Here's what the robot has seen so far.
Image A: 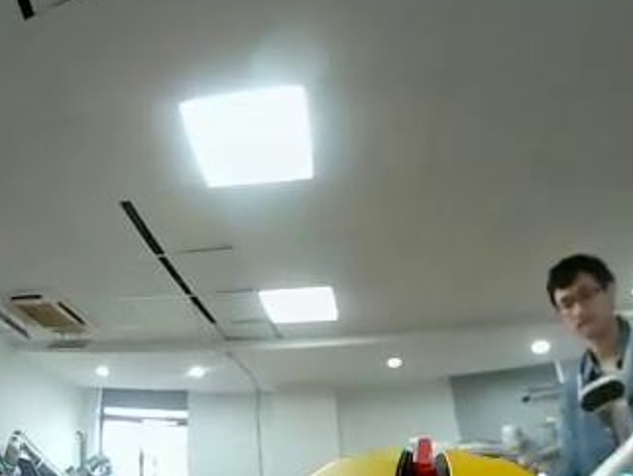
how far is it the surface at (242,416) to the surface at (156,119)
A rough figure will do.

approximately 4.1 m

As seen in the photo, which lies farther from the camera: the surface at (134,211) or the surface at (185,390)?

the surface at (185,390)

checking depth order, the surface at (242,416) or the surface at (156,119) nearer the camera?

the surface at (156,119)

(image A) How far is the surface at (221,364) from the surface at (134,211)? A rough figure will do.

approximately 2.5 m

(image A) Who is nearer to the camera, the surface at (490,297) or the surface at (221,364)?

the surface at (490,297)

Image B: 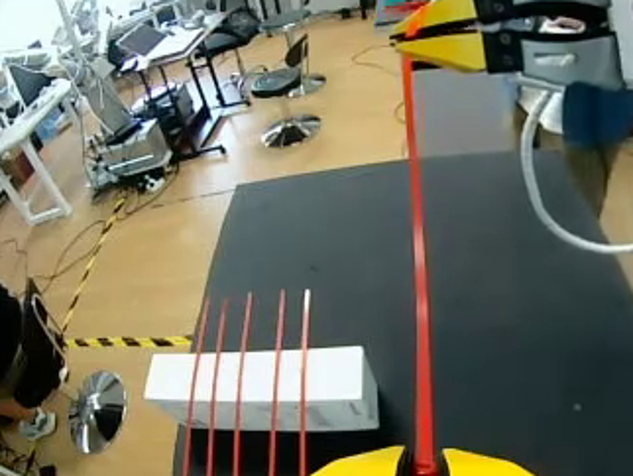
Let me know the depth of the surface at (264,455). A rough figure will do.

approximately 0.5 m

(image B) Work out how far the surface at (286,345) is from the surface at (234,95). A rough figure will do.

approximately 2.9 m

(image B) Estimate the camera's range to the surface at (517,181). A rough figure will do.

approximately 0.7 m

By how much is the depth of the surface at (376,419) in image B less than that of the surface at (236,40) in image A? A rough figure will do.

1.1 m

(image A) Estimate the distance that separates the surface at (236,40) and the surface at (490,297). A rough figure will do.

approximately 3.0 m

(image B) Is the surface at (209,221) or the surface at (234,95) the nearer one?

the surface at (209,221)

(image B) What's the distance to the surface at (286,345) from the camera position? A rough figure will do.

approximately 0.6 m

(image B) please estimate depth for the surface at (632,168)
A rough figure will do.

approximately 1.7 m

